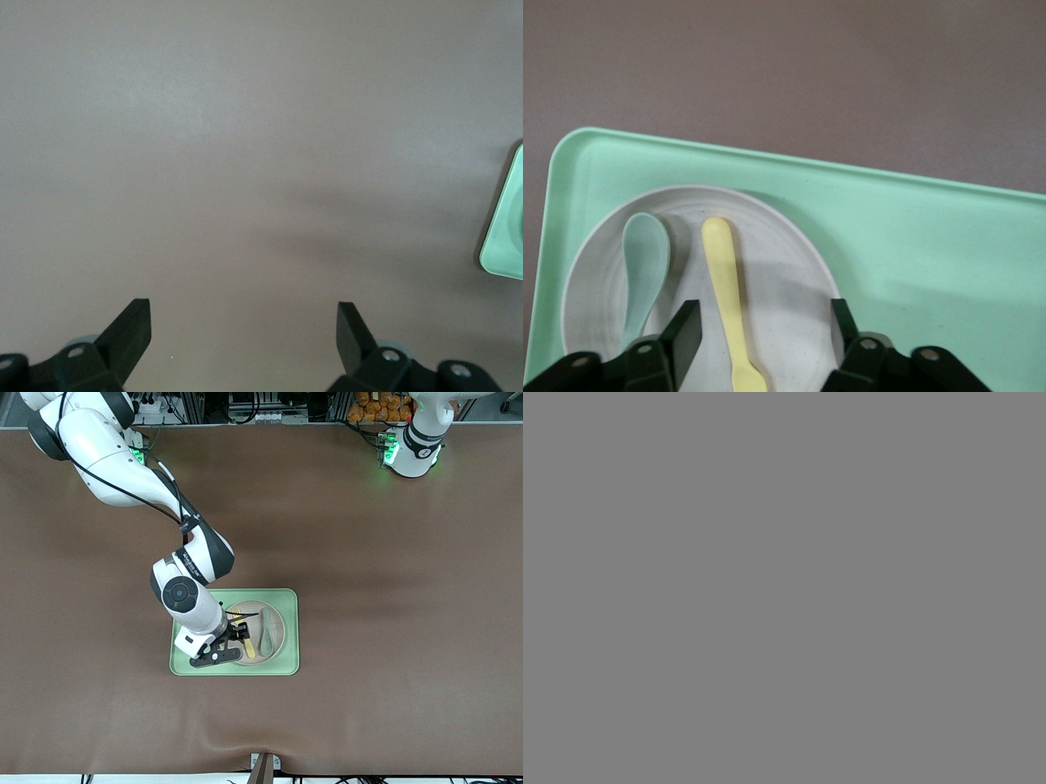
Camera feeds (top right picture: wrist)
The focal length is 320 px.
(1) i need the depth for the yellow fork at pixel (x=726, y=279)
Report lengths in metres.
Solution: 0.220 metres
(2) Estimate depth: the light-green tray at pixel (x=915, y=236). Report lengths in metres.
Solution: 0.211 metres
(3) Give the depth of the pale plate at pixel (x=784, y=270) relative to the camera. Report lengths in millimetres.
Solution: 221 millimetres
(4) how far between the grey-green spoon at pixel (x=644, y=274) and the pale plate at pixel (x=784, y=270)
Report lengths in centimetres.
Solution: 9.8 centimetres
